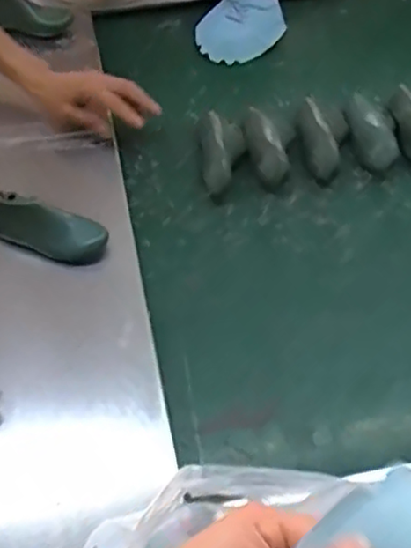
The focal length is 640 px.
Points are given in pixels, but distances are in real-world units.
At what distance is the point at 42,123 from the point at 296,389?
48.3cm

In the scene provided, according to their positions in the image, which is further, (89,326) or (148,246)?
(148,246)

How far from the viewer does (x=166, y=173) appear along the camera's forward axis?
869 millimetres

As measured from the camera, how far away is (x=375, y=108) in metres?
0.891

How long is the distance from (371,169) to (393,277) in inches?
6.66

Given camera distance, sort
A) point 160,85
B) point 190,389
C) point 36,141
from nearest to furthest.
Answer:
point 190,389
point 36,141
point 160,85

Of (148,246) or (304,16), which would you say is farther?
(304,16)

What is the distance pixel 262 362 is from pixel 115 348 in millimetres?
161

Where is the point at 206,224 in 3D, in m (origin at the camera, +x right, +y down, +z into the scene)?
(0.001, -0.063, 0.812)

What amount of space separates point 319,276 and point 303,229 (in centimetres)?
7.3

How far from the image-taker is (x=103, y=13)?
3.355ft

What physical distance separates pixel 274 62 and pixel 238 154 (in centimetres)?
21.8

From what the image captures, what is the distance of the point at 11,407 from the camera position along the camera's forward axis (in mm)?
649

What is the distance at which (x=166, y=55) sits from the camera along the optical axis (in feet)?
3.293

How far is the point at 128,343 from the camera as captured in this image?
0.687 m

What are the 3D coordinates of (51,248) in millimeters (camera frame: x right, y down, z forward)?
(-180, -29, 743)

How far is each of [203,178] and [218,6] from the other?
0.323 m

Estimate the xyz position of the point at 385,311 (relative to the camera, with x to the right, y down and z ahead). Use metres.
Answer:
(0.206, 0.042, 0.753)

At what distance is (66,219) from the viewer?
72.9cm

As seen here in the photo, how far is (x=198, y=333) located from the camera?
0.724 metres

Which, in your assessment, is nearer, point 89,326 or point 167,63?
point 89,326

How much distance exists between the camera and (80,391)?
66.1 cm

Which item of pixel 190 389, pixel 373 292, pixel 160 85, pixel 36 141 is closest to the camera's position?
pixel 190 389
